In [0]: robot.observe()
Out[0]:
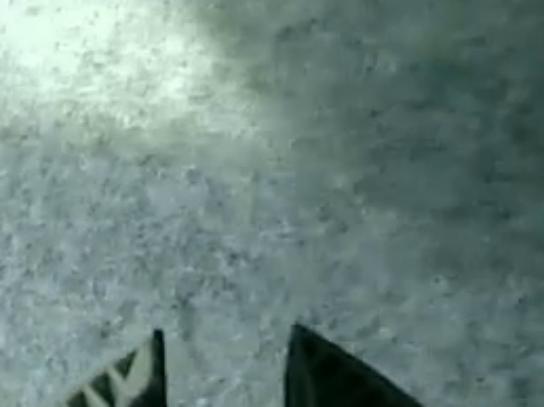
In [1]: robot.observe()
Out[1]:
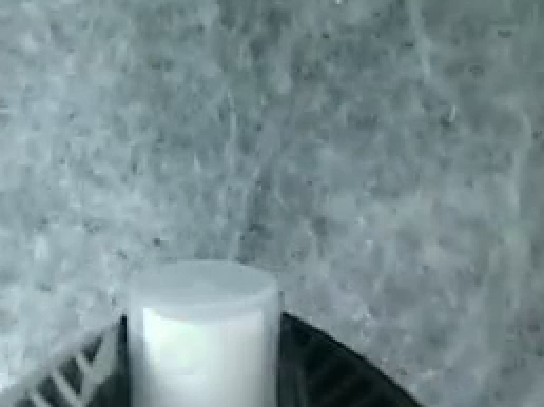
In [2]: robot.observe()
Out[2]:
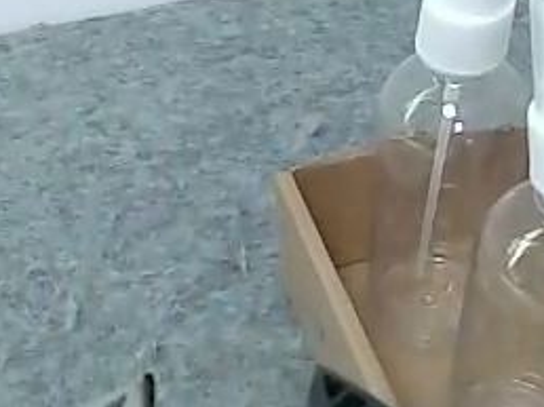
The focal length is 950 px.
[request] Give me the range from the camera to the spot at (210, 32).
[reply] 51.9cm
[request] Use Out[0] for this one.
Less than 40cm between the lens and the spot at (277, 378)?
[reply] yes
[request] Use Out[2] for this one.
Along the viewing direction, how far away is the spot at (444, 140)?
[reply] 29.3cm
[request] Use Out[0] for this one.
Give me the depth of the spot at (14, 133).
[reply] 19.5cm
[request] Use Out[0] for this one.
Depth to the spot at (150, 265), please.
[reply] 19.1cm
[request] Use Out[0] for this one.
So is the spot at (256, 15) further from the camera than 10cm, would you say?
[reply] yes
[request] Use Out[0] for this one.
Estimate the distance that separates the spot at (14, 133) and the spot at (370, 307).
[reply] 8.1cm
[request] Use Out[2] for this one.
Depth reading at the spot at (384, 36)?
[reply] 51.3cm
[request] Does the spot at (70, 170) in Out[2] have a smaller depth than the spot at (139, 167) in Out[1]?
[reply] no
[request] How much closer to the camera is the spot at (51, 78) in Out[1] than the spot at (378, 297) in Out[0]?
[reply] 3.4cm
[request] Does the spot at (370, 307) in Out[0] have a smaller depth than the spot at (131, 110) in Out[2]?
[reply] yes
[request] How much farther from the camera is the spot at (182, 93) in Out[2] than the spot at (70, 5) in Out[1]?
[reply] 33.9cm
